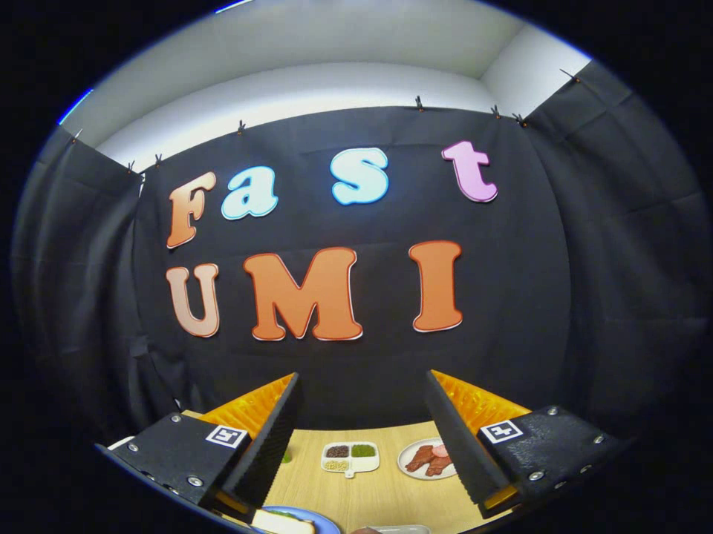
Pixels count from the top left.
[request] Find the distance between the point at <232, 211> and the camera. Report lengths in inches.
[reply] Close to 30.8 inches.
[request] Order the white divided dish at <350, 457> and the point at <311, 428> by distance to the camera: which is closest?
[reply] Looks like the white divided dish at <350, 457>.
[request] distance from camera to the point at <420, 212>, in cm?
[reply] The camera is 71.8 centimetres from the point at <420, 212>.
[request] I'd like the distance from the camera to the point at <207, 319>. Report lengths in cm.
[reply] Somewhere near 75.0 centimetres.
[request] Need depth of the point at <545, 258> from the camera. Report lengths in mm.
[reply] Its depth is about 648 millimetres.
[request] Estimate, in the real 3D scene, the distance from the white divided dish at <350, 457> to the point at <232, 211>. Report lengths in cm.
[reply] ~97.8 centimetres
